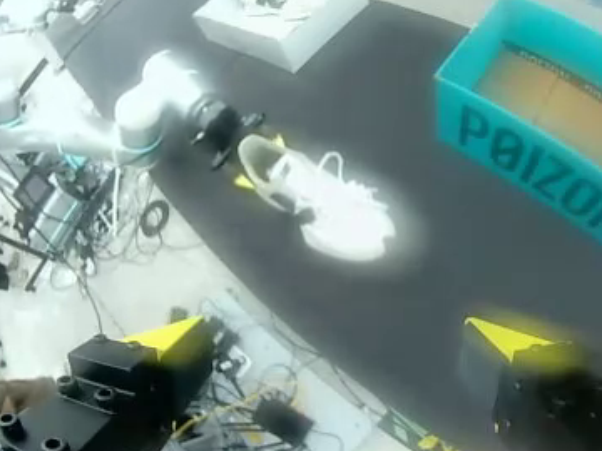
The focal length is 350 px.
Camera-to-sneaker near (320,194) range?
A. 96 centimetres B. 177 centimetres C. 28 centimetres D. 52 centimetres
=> D
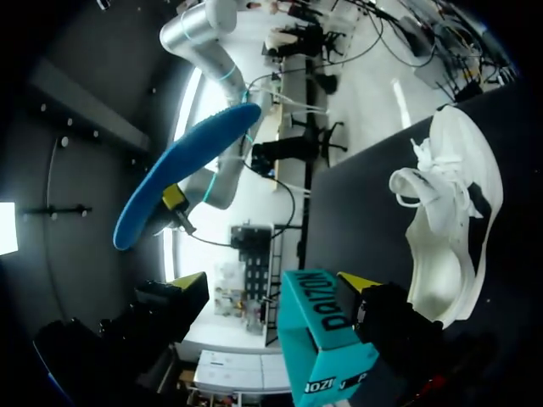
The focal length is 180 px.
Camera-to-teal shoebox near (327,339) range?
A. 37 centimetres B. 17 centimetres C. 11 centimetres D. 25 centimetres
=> D
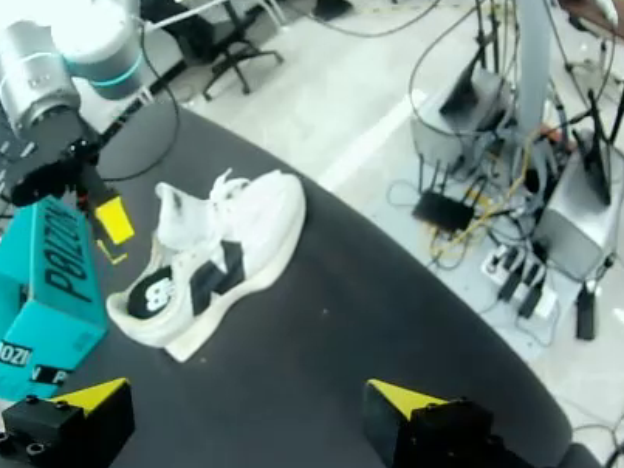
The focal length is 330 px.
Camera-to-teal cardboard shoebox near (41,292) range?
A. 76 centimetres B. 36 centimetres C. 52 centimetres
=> B
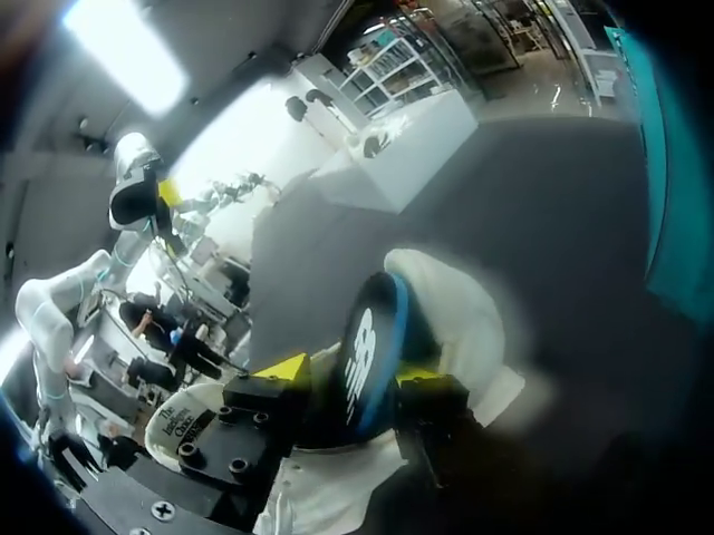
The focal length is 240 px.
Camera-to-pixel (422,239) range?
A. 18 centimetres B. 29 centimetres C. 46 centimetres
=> B
